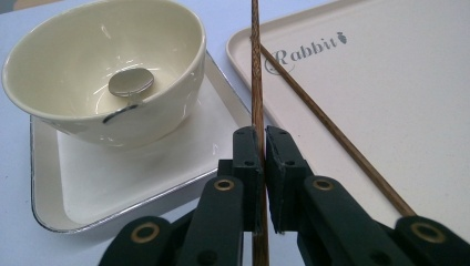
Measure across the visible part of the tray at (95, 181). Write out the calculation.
Real size: about 15.1 cm
Opposite edges: (33, 187), (245, 109)
Size in the image = sqrt((245 - 33)^2 + (187 - 109)^2) = 226 px
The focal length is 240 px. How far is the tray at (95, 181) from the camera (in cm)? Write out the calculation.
Distance from the camera = focal length * real size / size in the image = 240 * 15.1 / 226 = 16.0 cm
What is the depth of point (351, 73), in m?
0.224
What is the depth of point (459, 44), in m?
0.244
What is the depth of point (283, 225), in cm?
8.0
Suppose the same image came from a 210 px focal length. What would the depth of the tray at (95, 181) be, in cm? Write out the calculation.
Distance from the camera = focal length * real size / size in the image = 210 * 15.1 / 226 = 14.0 cm
